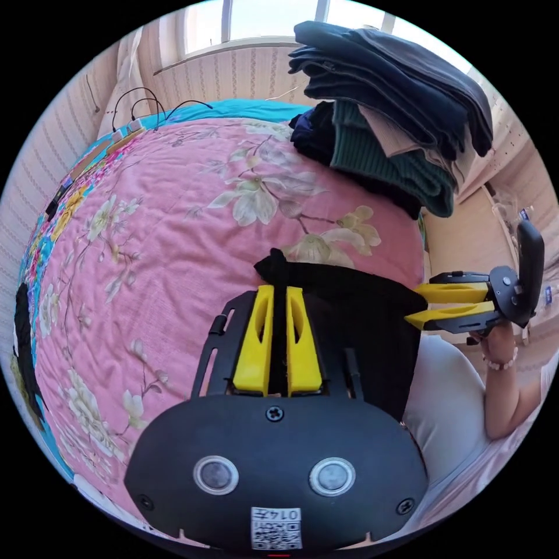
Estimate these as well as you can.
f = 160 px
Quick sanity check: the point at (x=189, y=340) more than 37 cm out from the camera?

no

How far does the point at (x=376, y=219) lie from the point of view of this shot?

22.0 cm.

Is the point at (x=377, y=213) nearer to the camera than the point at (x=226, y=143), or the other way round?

The point at (x=377, y=213) is nearer the lens.

